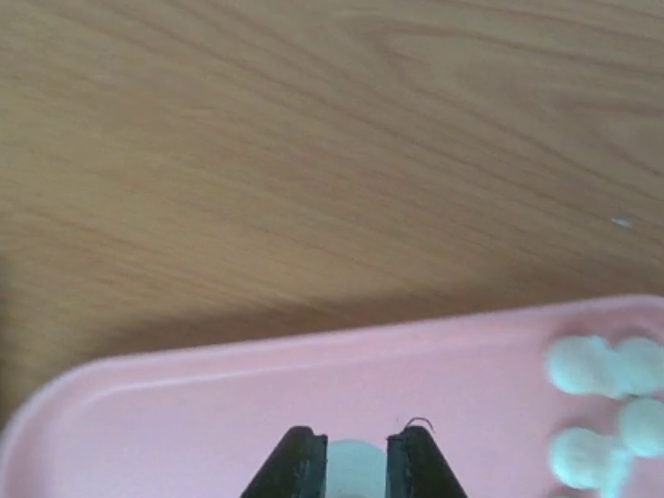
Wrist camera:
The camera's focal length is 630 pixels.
What is the true 3D distance from pixel [471, 263] to pixel [660, 213]? They're about 6.7 centimeters apart.
How far does pixel [287, 82] lie from the point of view of this shot? Around 20.4 centimeters.
distance from camera to pixel [548, 72]? The camera is 20.9 centimeters from pixel [548, 72].
Work out how far pixel [164, 207] is from the camera's viewpoint. 19.7 centimeters from the camera.
So how far away from us is pixel [272, 170] in this picture? Estimated at 20.0 centimeters.
Tell me how far into the scene pixel [471, 263] sits, measured from the camera. Its depth is about 19.9 centimeters.
Let me know the depth of pixel [418, 287]. About 19.7 centimeters from the camera.
